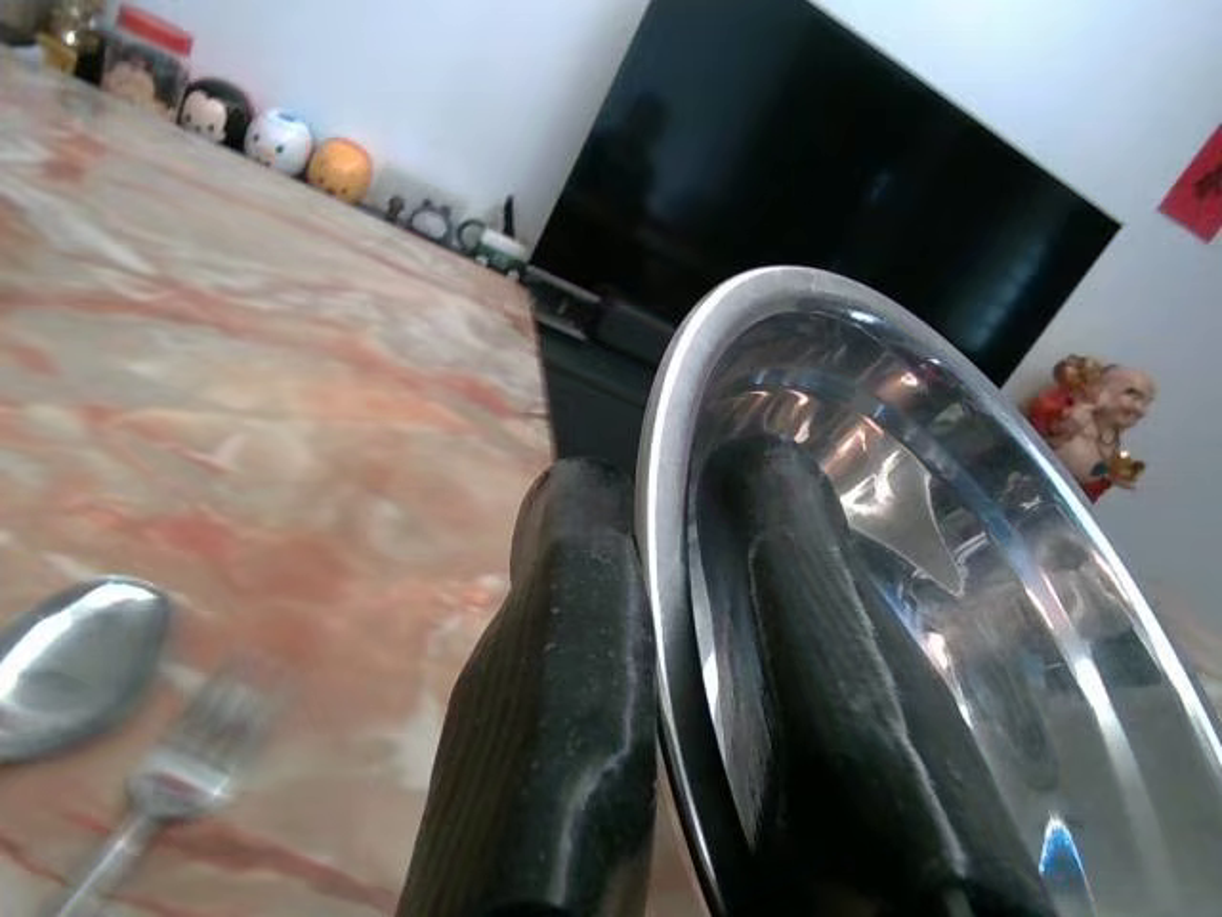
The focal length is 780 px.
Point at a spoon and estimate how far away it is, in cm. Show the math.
Position in the image: (67, 660)
Edges: (85, 585), (85, 740)
Apparent size = 740 - 585 = 155 px
Actual size ~ 4.4 cm
Depth = focal length * actual size / apparent size = 780 * 4.4 / 155 = 22.1 cm
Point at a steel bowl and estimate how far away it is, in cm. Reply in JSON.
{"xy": [917, 575], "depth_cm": 17.4}
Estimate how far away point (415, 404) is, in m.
0.488
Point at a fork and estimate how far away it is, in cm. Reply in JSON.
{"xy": [163, 784], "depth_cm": 21.2}
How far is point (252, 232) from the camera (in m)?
0.605
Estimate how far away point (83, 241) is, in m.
0.458
